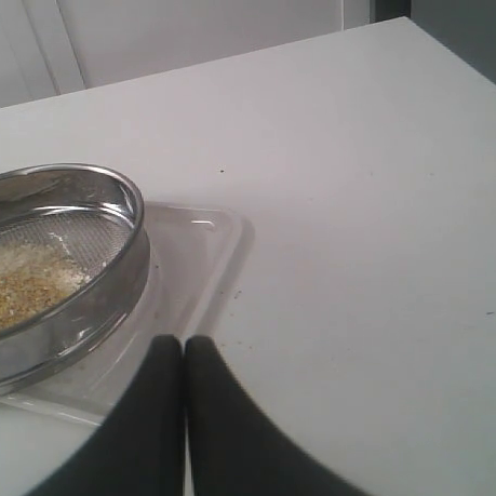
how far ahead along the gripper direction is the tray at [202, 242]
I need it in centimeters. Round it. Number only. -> 29
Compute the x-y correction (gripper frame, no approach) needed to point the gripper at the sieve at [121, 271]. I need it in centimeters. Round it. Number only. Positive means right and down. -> -3, 7
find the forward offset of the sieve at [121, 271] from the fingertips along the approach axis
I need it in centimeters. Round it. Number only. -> 21
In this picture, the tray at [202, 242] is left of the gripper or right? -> right
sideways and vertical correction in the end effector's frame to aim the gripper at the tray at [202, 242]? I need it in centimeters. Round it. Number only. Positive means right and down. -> 3, 8
